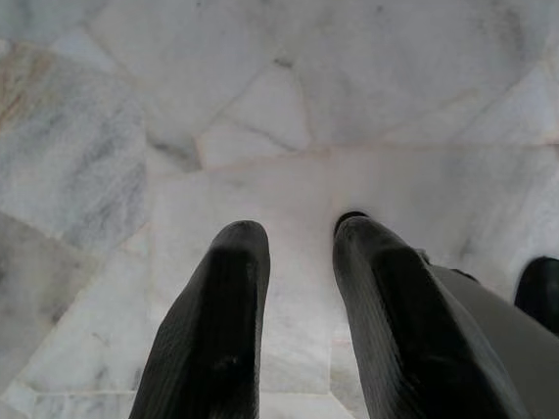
What's the distance to pixel (x=324, y=63) from the camera position?

66.0 centimetres.

Give the depth of pixel (x=76, y=292) relative to the camera.

72.5 centimetres.

What distance is pixel (x=201, y=88) from the camera at?

68.9 centimetres.

Taking depth into account, what's the distance between pixel (x=76, y=292) and pixel (x=419, y=71)?

71.4 centimetres.

How far does the camera sit from pixel (x=221, y=143)?

68.3 centimetres.

